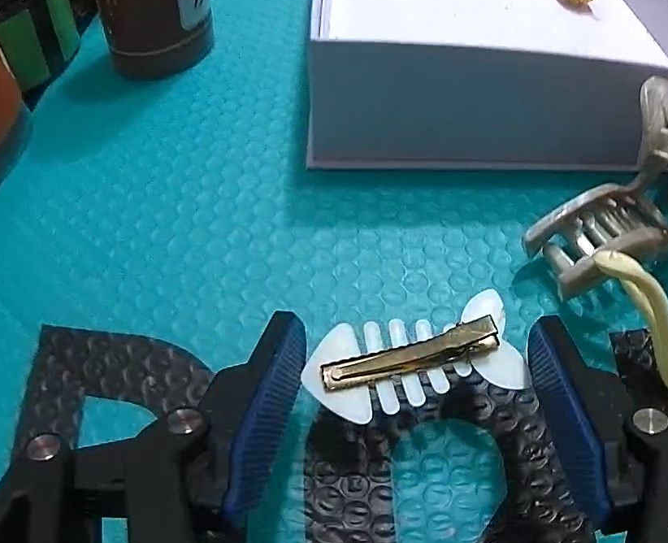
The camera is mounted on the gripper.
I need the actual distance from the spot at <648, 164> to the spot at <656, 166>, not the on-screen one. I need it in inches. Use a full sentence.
The 3D distance between the spot at <648, 164> and the spot at <656, 166> comes to 0.1 inches.
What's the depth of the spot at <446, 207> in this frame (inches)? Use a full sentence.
Relative to the camera, the spot at <446, 207> sits at a depth of 7.2 inches.
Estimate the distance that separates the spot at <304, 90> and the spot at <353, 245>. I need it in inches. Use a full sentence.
The vector from the spot at <304, 90> to the spot at <353, 245> has a length of 3.4 inches.
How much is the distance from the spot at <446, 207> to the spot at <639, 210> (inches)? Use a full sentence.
The vector from the spot at <446, 207> to the spot at <639, 210> has a length of 2.9 inches.
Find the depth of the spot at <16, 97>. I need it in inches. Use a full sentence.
The photo places the spot at <16, 97> at a depth of 7.7 inches.
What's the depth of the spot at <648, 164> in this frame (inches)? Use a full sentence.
The spot at <648, 164> sits 5.6 inches from the camera.
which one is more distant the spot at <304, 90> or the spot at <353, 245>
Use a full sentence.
Of the spot at <304, 90> and the spot at <353, 245>, the camera is farther from the spot at <304, 90>.
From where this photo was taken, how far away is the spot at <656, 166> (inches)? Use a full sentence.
The depth of the spot at <656, 166> is 5.6 inches.
